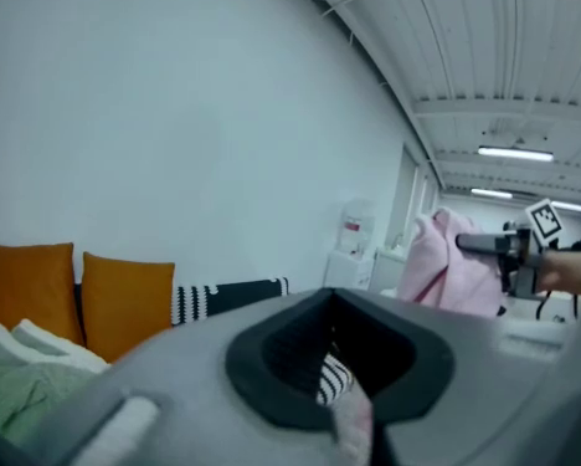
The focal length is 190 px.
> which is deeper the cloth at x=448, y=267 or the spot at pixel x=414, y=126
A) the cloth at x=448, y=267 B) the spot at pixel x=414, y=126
B)
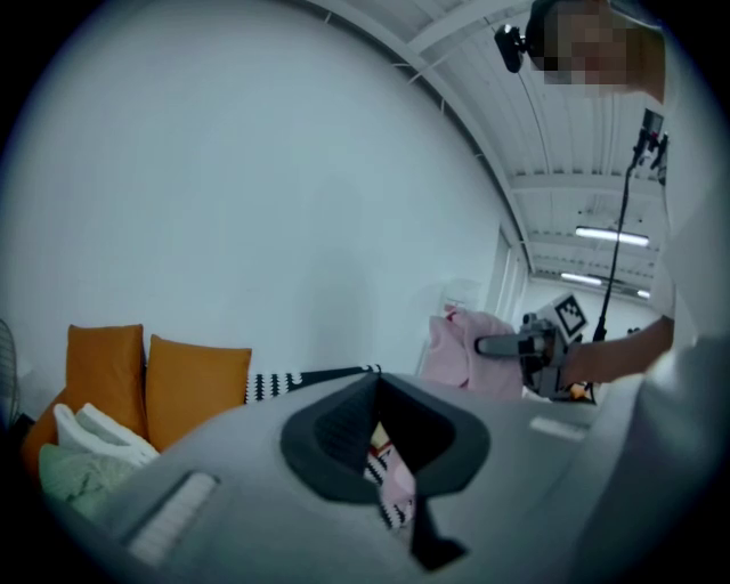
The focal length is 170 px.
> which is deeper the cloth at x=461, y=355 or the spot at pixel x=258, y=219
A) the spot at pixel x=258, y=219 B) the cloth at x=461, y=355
A)
